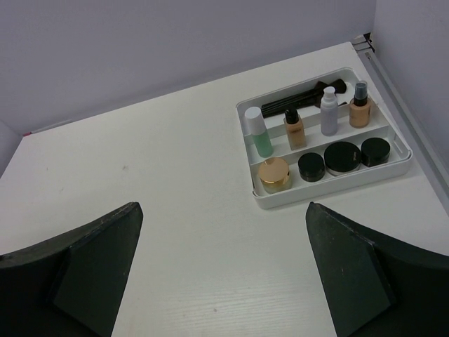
Q: Relative to the tan bottle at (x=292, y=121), tell me if the white tray at (x=381, y=128) is right or left in the image.
A: right
Q: Considering the gripper fingers open to 1.5 cm, is the tan bottle too wide to fit between them?
A: yes
